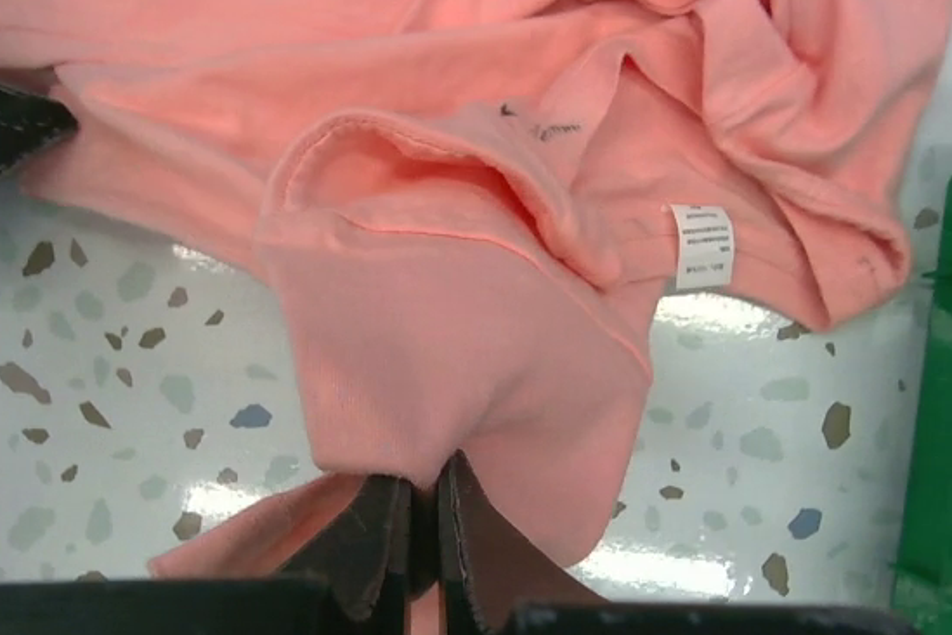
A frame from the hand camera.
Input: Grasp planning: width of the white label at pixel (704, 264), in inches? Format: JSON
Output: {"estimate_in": 0.9}
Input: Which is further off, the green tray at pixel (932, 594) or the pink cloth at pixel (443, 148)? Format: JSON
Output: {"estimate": "green tray"}
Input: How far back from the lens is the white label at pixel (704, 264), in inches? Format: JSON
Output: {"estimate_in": 11.2}
